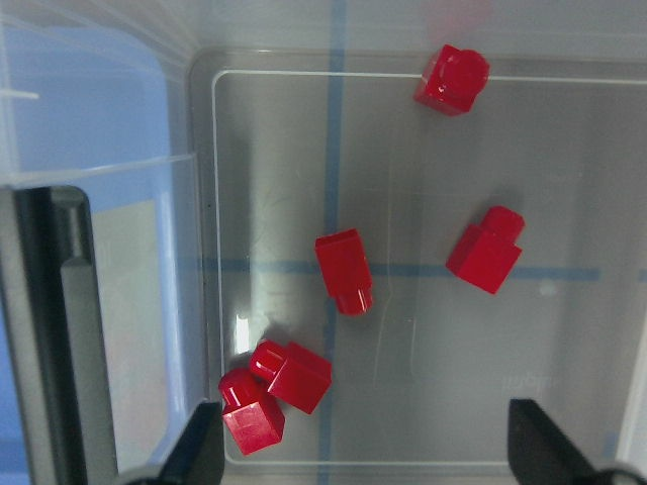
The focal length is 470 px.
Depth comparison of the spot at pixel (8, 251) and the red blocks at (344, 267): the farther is the red blocks at (344, 267).
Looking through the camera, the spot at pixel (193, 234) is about 13.1 inches away.
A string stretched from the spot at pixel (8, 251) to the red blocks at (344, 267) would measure 7.7 inches.
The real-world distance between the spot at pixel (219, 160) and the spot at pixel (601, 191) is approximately 10.8 inches.
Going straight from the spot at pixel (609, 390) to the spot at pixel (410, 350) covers 6.4 inches.
